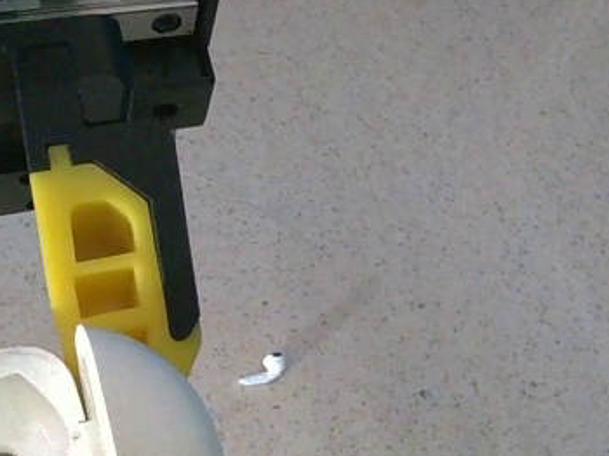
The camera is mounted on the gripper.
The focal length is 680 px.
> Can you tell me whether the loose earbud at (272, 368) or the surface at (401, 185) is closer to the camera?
Going with the loose earbud at (272, 368).
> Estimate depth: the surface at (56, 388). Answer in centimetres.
About 10.7 centimetres from the camera.
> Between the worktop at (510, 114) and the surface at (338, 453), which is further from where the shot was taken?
It's the worktop at (510, 114).
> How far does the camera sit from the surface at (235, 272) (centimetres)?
Depth: 46.2 centimetres.
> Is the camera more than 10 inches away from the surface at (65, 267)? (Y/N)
N
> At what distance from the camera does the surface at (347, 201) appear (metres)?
0.514 metres.
